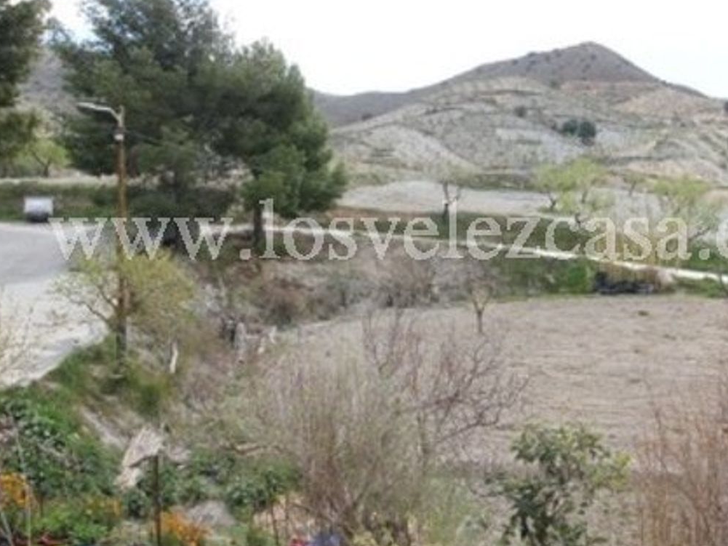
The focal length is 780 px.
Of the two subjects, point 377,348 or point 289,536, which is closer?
point 289,536

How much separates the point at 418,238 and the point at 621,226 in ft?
35.2

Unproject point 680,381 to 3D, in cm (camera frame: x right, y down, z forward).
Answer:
(842, 289, 2009)

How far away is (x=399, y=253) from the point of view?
32464 millimetres

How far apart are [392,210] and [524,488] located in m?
36.1

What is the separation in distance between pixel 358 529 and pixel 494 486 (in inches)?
111

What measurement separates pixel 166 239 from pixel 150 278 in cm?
1197

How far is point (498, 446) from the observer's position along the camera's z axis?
51.9 ft

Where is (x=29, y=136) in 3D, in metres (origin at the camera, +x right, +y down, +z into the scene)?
(-6.96, -2.91, 17.18)

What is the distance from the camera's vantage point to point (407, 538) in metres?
7.90

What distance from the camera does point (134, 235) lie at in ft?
86.0

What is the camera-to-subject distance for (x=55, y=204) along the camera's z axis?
41568 millimetres

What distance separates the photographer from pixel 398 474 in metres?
8.09

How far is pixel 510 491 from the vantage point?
344 inches

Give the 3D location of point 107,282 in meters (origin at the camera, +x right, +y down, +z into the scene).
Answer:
(-5.15, 0.16, 16.60)

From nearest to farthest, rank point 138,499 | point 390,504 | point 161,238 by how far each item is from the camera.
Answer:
point 390,504
point 138,499
point 161,238

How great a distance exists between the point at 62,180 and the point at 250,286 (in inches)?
1067

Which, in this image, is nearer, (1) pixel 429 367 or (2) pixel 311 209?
(1) pixel 429 367

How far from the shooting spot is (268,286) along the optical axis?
2772 centimetres

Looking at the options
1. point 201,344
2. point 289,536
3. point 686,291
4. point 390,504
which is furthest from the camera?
point 686,291

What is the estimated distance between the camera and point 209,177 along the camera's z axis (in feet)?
88.1

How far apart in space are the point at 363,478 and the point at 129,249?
10.1 meters

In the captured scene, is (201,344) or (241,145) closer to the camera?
(201,344)
